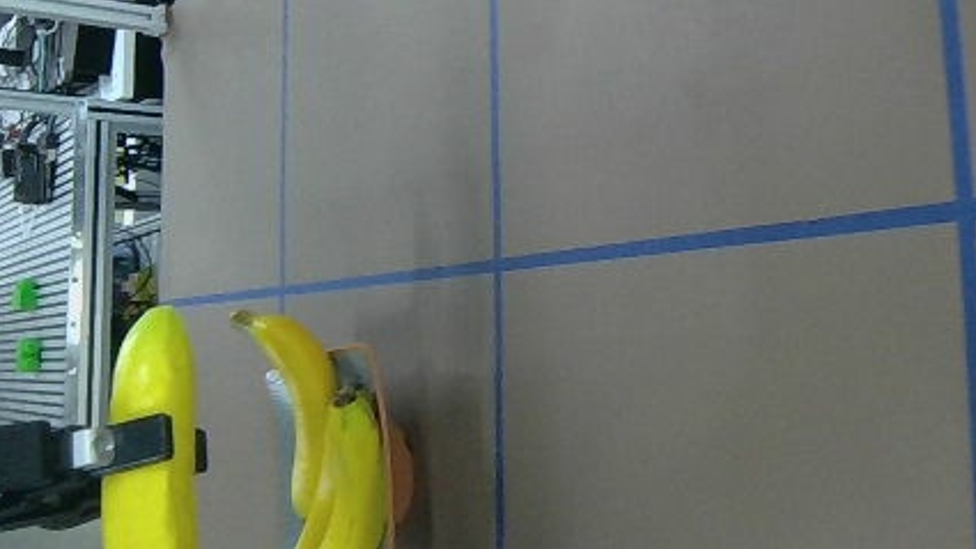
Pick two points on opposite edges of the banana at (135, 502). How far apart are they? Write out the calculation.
Actual size ≈ 4.4 cm
Opposite edges: (102, 507), (193, 496)
Size in the image = √((193 - 102)² + (507 - 496)²) = 92 px
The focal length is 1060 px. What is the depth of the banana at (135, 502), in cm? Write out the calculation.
Distance from the camera = focal length × actual size / size in the image = 1060 × 4.4 / 92 = 50.7 cm
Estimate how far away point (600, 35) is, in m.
0.730
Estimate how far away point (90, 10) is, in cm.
137.2
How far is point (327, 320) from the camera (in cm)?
102.8
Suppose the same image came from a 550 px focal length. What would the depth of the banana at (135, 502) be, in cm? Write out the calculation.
Distance from the camera = focal length × actual size / size in the image = 550 × 4.4 / 92 = 26.3 cm
